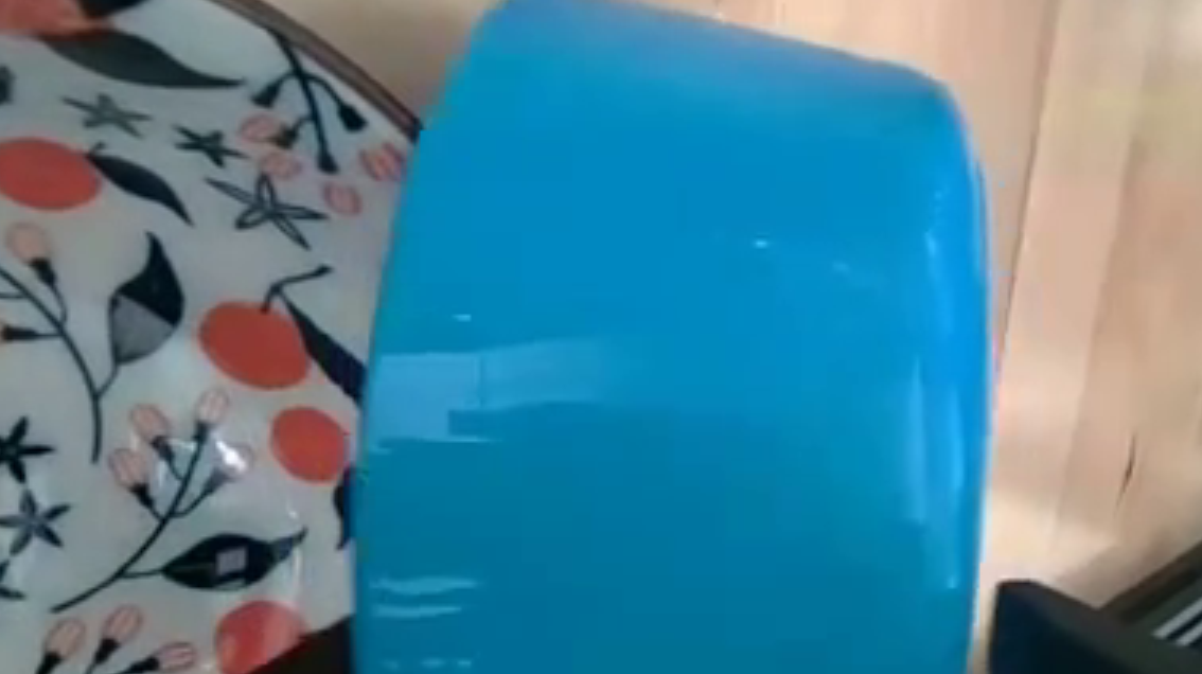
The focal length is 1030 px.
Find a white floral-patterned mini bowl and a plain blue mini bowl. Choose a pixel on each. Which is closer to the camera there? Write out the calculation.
White floral-patterned mini bowl: pixel (4, 173), depth: about 9.8 cm
Plain blue mini bowl: pixel (669, 475), depth: about 7.8 cm
Comparison: 7.8 < 9.8
Closer to the camera: plain blue mini bowl
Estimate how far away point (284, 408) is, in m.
0.123
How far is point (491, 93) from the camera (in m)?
0.083
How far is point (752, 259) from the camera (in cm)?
8.0
